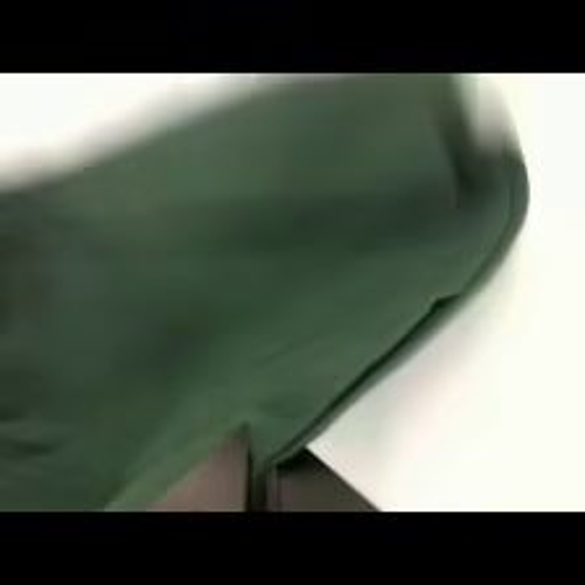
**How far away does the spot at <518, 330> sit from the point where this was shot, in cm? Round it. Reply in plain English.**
Relative to the camera, the spot at <518, 330> sits at a depth of 32 centimeters.

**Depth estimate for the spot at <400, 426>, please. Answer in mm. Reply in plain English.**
From the lens, the spot at <400, 426> is about 359 millimeters away.

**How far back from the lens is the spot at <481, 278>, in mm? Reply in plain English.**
Looking through the camera, the spot at <481, 278> is about 325 millimeters away.

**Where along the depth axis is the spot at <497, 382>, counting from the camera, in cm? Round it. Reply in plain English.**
Looking through the camera, the spot at <497, 382> is about 33 centimeters away.

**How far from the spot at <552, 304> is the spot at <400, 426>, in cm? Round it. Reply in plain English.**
distance from the spot at <400, 426> to the spot at <552, 304> is roughly 11 centimeters

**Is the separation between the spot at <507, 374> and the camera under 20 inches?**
Yep

